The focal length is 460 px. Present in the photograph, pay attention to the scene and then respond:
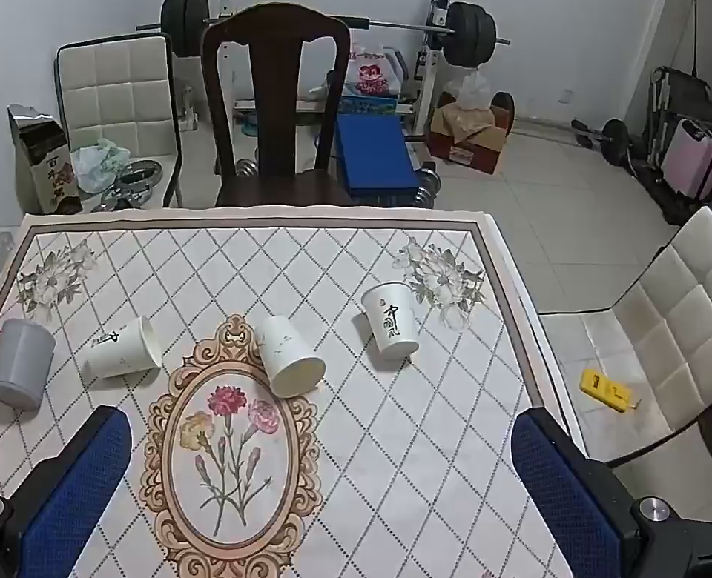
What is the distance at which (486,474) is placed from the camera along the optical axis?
531 millimetres

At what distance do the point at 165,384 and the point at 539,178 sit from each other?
2349 mm

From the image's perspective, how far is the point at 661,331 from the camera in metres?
0.97

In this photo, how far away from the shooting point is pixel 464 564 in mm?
452

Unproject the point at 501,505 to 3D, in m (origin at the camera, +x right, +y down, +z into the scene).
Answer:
(0.185, 0.268, 0.504)

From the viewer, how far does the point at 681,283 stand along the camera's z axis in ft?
3.01

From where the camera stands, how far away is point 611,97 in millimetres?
2602

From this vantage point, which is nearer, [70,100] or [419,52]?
[70,100]

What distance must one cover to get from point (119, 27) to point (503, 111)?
1.96 metres

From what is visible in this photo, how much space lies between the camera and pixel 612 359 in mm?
1045

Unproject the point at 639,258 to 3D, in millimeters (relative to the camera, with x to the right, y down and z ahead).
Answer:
(1480, -146, 2046)

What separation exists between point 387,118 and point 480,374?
5.380 ft

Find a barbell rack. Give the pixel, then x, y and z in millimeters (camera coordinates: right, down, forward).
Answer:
(435, 20), at (402, -1272, 1888)

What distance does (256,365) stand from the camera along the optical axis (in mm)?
595

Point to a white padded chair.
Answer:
(687,324)

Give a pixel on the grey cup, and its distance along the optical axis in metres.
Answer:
[21, 363], 0.464 metres

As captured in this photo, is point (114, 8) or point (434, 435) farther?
point (114, 8)

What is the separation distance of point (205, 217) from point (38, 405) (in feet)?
1.41

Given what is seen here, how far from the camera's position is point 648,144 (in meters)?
2.55
